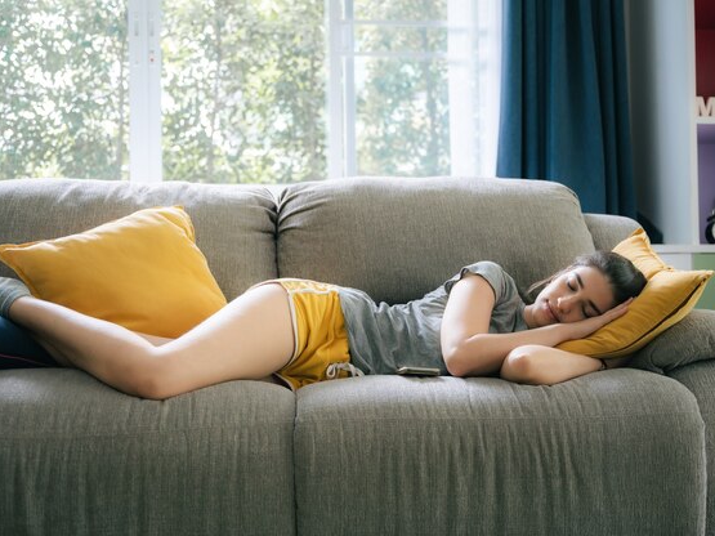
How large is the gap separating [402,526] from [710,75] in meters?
2.79

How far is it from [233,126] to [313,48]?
0.46 meters

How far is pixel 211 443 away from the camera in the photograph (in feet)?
4.86

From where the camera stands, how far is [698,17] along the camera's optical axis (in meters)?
3.41

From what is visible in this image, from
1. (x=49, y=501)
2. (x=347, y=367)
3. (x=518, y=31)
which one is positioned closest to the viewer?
(x=49, y=501)

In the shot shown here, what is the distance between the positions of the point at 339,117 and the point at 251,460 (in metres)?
2.17

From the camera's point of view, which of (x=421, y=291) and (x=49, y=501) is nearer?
(x=49, y=501)

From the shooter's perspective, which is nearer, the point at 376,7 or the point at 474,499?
the point at 474,499

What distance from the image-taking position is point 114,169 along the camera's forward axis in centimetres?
332

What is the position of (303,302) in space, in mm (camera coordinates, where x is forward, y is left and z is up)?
(1894, 122, -77)

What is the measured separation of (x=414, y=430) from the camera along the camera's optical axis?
1524mm

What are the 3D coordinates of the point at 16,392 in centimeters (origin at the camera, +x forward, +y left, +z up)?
(154, 63, -23)

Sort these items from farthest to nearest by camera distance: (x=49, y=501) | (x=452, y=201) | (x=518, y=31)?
(x=518, y=31) → (x=452, y=201) → (x=49, y=501)

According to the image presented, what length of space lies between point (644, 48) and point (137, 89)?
81.7 inches

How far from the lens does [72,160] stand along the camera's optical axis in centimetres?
328

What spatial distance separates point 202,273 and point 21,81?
1677 mm

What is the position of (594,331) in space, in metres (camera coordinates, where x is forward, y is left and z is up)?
(1.87, -0.53, -0.14)

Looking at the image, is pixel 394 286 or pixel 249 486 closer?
pixel 249 486

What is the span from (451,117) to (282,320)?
73.0 inches

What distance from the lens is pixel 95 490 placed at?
1.44m

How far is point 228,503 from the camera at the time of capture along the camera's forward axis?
146 centimetres

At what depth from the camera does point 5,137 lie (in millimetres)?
3223

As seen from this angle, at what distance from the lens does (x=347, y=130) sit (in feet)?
11.2
